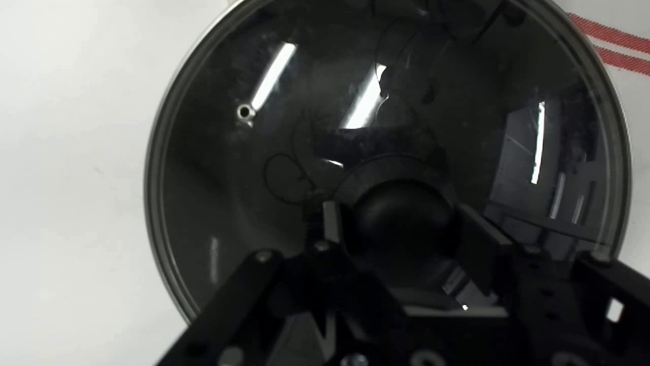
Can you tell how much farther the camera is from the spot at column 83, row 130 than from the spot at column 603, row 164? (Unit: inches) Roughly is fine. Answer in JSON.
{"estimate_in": 4}
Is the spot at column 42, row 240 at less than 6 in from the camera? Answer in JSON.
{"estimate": false}
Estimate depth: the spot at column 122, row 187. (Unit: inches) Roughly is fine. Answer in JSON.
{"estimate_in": 13}
